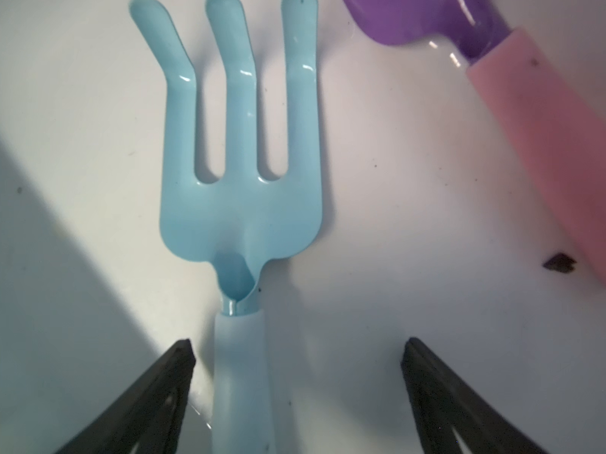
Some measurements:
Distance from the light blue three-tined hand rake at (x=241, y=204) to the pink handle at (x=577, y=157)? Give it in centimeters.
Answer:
12.4 cm
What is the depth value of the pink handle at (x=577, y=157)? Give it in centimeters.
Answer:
About 9.4 cm from the camera.
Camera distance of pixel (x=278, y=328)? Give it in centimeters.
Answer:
Its depth is about 10.5 cm.
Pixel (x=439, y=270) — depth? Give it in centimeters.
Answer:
10.6 cm, roughly.
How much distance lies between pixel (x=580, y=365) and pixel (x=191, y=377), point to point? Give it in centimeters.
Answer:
About 14.9 cm, straight-line.
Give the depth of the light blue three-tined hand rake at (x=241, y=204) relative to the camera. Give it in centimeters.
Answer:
10.6 cm.
